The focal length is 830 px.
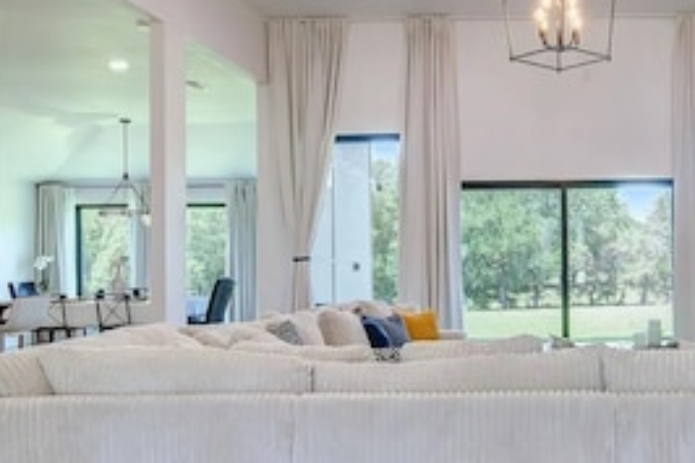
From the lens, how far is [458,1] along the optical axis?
720cm

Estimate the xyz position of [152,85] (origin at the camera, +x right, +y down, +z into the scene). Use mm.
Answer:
(-1337, -1034, 6330)

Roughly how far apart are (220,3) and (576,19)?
3.43 meters

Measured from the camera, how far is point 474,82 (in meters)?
7.62

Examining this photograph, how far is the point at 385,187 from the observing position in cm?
788

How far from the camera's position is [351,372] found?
2529 millimetres

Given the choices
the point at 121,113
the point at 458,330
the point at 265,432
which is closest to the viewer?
the point at 265,432

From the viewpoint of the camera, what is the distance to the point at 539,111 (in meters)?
7.51

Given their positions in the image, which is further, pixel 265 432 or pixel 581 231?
pixel 581 231

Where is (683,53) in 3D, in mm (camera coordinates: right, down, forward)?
(3019, -1604, 7183)

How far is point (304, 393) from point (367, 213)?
212 inches

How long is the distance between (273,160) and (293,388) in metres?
5.59

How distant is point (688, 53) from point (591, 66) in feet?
2.85

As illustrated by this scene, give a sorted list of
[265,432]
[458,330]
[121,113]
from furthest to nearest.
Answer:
[121,113], [458,330], [265,432]

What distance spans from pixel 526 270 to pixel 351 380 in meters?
5.32

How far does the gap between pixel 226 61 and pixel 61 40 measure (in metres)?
1.42

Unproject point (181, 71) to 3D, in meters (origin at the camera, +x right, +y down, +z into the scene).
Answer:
(-1.17, -1.17, 6.51)

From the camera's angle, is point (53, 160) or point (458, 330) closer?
point (458, 330)

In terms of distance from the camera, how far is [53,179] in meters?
13.0

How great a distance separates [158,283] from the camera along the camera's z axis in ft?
20.2

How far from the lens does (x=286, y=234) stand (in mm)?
7887

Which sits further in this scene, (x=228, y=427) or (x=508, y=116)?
(x=508, y=116)

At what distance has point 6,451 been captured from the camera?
101 inches
